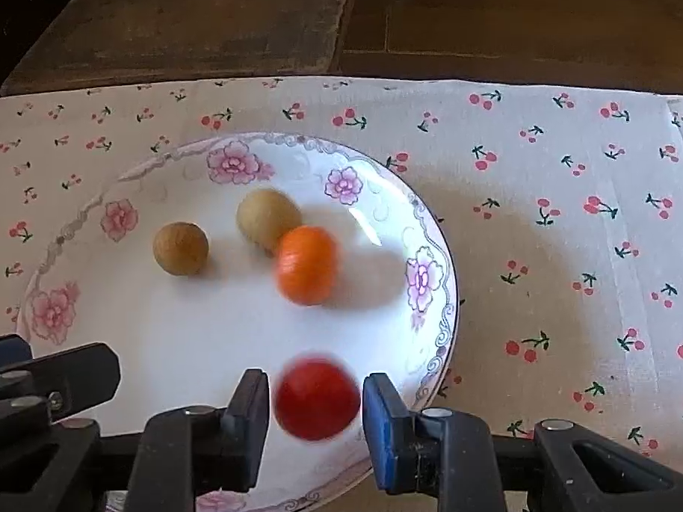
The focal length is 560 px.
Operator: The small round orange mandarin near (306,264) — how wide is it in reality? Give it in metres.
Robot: 0.026 m
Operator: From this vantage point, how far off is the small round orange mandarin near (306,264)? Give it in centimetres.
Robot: 22.5 cm
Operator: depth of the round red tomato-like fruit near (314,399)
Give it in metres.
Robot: 0.133 m
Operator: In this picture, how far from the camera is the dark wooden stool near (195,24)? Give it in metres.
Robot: 0.404 m
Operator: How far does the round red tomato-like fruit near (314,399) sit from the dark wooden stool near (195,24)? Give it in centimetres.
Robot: 35.9 cm
